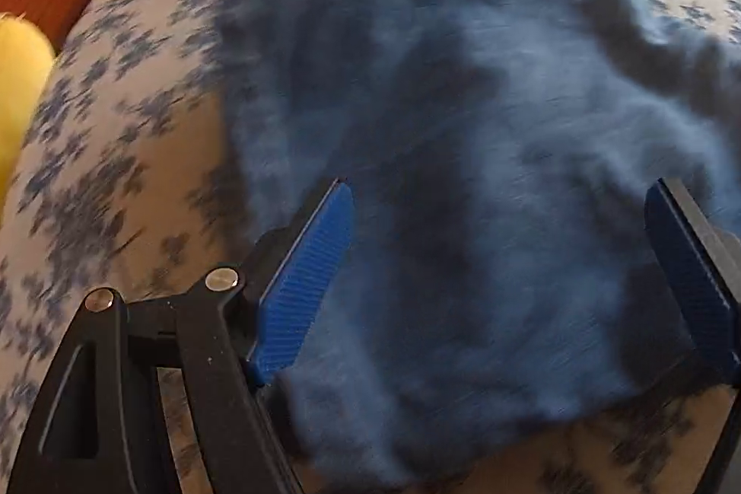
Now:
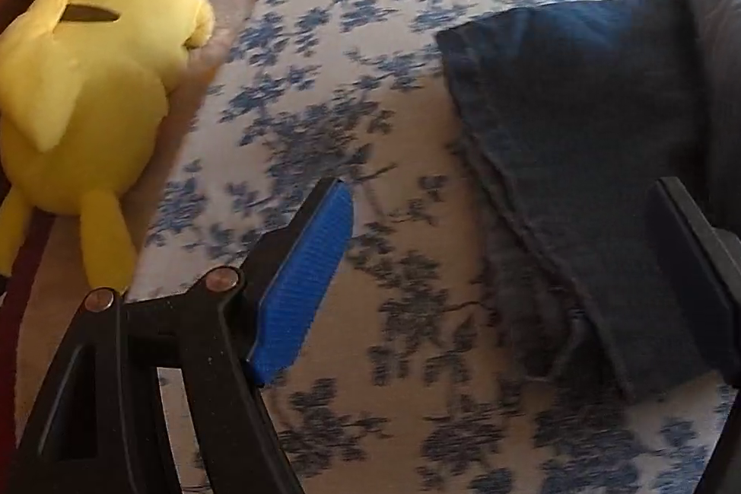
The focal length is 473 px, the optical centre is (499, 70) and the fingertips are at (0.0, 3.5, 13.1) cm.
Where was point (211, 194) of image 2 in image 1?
[14, 291]
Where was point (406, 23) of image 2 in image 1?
[176, 49]
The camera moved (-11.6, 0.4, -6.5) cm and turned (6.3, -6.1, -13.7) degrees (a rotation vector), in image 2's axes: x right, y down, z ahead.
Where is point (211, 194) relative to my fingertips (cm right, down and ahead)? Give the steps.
Same point in image 1: (14, 291)
Lens distortion: too large to triangulate
Depth ≈ 20.6 cm
Right of the camera ≈ -14.9 cm
Down from the camera ≈ 6.4 cm
From the fingertips = (right, down, depth) - fingertips = (-14.9, 6.4, 20.6) - (0.0, 3.5, 13.1) = (-14.9, 2.9, 7.5) cm
Between the fingers? no
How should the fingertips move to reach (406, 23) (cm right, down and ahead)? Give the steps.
Same point in image 1: (176, 49)
Lens distortion: too large to triangulate
Depth ≈ 36.1 cm
Right of the camera ≈ -7.2 cm
Down from the camera ≈ -3.7 cm
From the fingertips = (right, down, depth) - fingertips = (-7.2, -3.7, 36.1) - (0.0, 3.5, 13.1) = (-7.2, -7.2, 23.0) cm
Between the fingers? no
